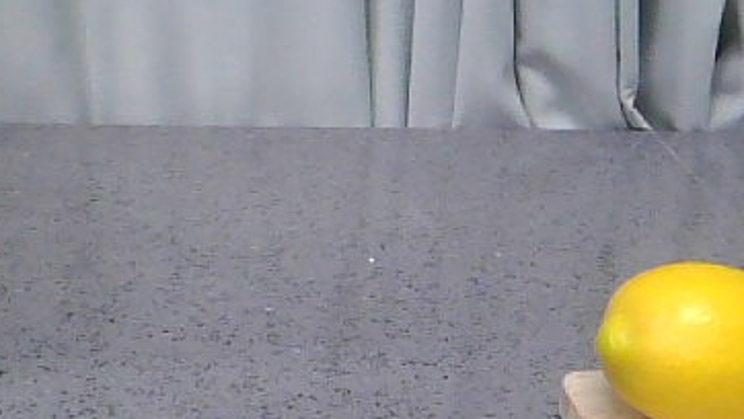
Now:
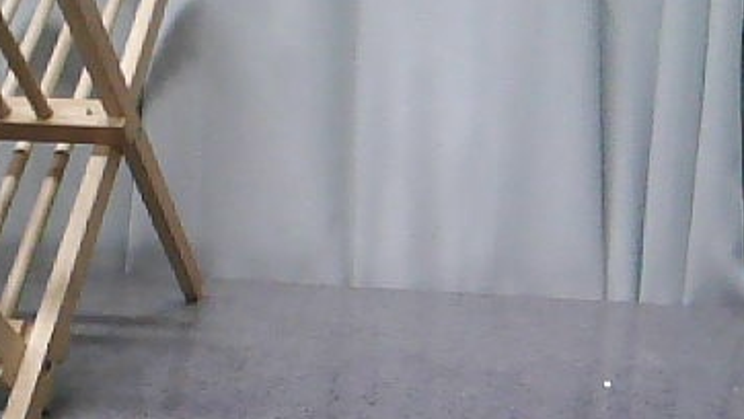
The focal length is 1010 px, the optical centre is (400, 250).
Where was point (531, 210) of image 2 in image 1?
[288, 33]
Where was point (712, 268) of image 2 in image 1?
[481, 88]
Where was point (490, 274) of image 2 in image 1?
[247, 104]
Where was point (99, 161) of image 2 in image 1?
out of view
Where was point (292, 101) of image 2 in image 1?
out of view
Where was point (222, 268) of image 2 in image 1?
out of view
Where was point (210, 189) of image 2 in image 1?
out of view
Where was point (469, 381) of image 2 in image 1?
[222, 270]
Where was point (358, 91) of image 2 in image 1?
out of view
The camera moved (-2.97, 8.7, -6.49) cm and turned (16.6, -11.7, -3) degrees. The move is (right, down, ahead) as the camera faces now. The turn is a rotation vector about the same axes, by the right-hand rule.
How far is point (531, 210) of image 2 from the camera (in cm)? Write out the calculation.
Same point in image 1: (288, 33)
Lens distortion: small
With the camera's turn undone = (288, 33) rotated by (-16.6, 11.7, 3) degrees = (500, 330)
Disparity in y = 330 − 210 = 120 px
Pixels from centre = 330 − 250 = 80 px
Depth = (focal length × move down − pixels from centre × move ahead) ÷ disparity = (1010 × 8.7 − 80 × (-6.49)) ÷ 120 = (8787 − (-519.2)) ÷ 120 = 9306.2 ÷ 120 = 77.6 cm
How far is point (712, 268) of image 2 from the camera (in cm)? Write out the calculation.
Same point in image 1: (481, 88)
Lens distortion: small
With the camera's turn undone = (481, 88) rotated by (-16.6, 11.7, 3) degrees = (697, 393)
Disparity in y = 393 − 268 = 125 px
Pixels from centre = 393 − 250 = 143 px
Depth = (focal length × move down − pixels from centre × move ahead) ÷ disparity = (1010 × 8.7 − 143 × (-6.49)) ÷ 125 = (8787 − (-928.07)) ÷ 125 = 9715.07 ÷ 125 = 77.7 cm
